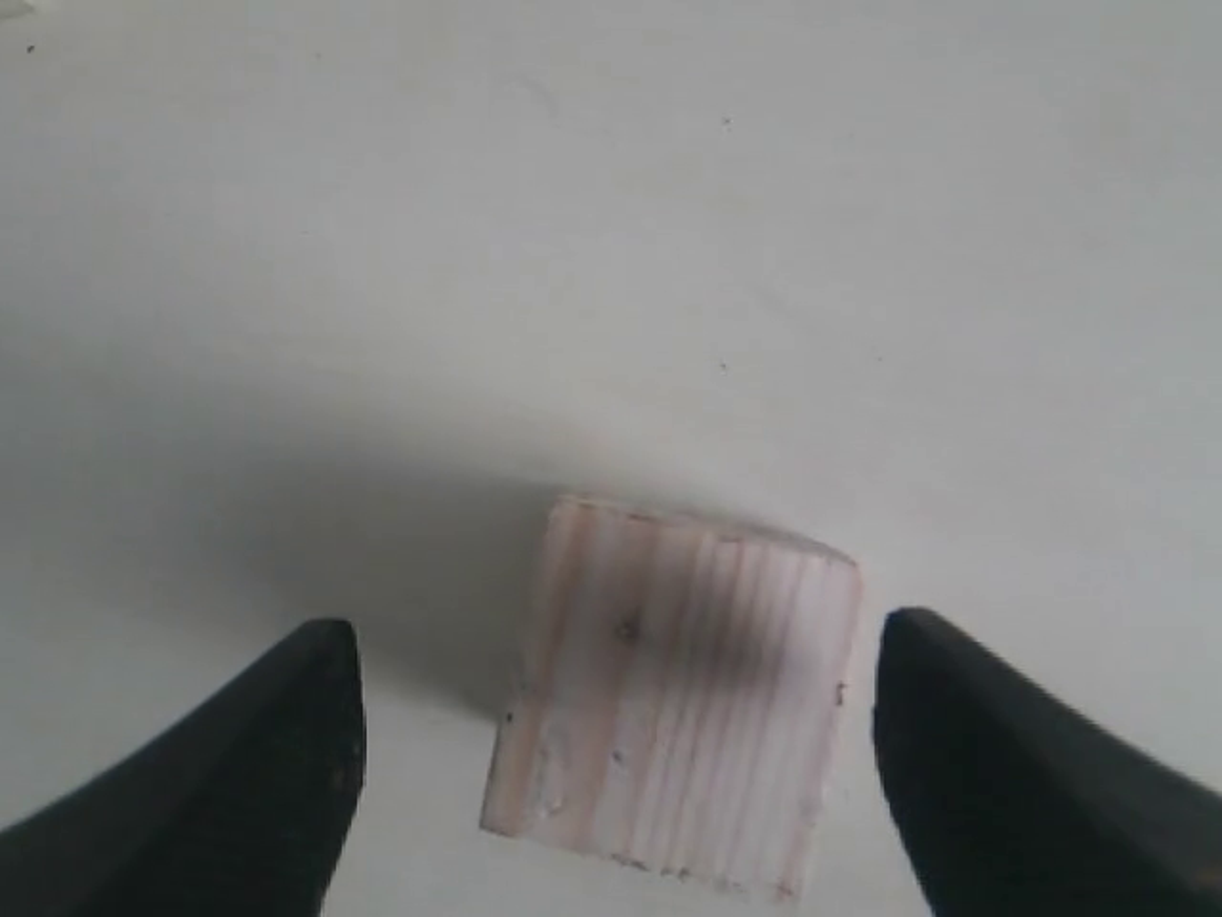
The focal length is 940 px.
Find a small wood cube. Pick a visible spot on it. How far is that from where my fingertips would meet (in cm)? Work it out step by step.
Where the fingertips would meet: pixel (620, 687), depth ≈ 12.0 cm
Small wood cube: pixel (669, 725), depth ≈ 13.6 cm
Forward = object depth - fingertip depth = 13.6 - 12.0 = 1.6 cm
Right of the fingertips ≈ 0.7 cm
Down from the fingertips ≈ 1.0 cm
Straight-line distance = √(forward² + right² + down²) = √(1.6² + 0.7² + 1.0²) = 2.0 cm
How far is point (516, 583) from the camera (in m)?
0.189
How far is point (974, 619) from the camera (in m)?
0.181
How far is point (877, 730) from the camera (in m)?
0.120
